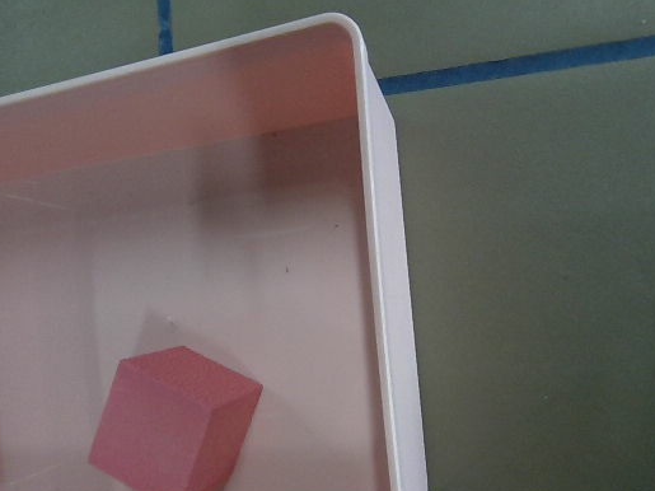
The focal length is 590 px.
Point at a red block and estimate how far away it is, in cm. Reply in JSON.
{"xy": [177, 416], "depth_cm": 30.6}
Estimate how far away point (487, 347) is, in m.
0.32
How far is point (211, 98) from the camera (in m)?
0.30
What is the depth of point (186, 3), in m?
0.38
